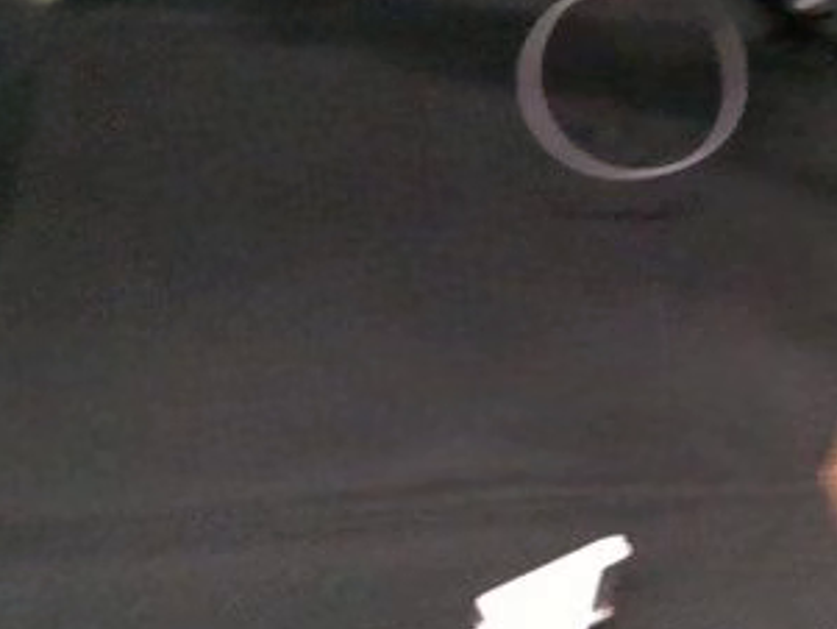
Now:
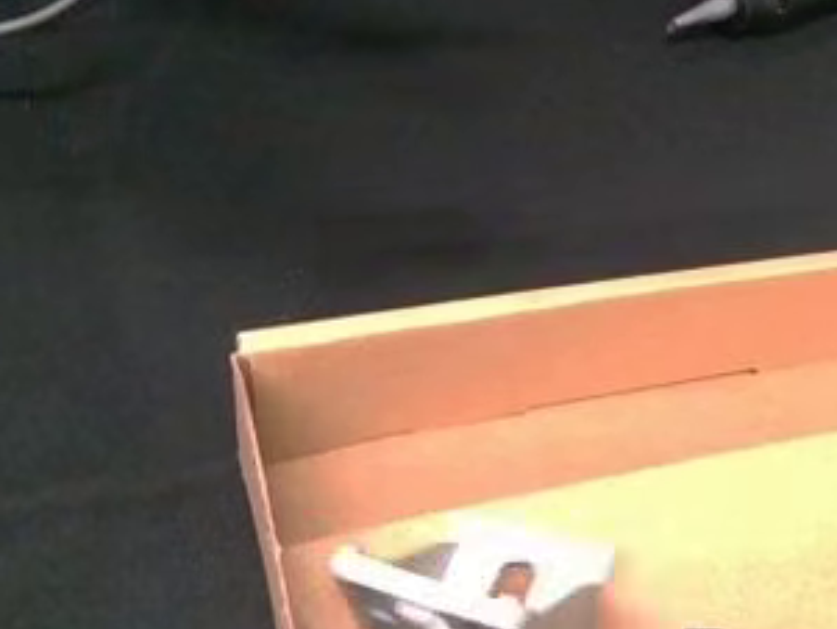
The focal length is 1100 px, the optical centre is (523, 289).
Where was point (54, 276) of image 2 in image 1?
[684, 345]
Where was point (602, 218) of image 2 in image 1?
out of view
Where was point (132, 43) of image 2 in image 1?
[697, 184]
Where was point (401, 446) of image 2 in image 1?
out of view
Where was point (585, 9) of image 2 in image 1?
out of view
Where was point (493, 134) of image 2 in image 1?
out of view
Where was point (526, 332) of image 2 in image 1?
out of view
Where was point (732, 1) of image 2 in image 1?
out of view
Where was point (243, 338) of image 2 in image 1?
out of view
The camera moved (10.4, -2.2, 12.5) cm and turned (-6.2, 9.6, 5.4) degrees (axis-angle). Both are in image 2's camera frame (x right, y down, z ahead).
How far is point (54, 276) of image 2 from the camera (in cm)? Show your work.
Match in image 1: (684, 345)
Lens distortion: small
Without the rotation = (684, 345) rotated by (6.2, -9.6, -5.4) degrees = (498, 219)
Disparity in x = 498 - 54 = 444 px
Pixels from centre = 498 - 523 = -25 px
Depth = (focal length × move right - pixels from centre × move ahead) / disparity = (1100 × 10.4 - (-25) × 12.5) / 444 = (11440 - (-312.5)) / 444 = 11752.5 / 444 = 26.5 cm
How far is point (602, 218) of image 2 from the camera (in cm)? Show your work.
Match in image 1: out of view, so can't triangulate
Depth by eye ≈ 31.5 cm
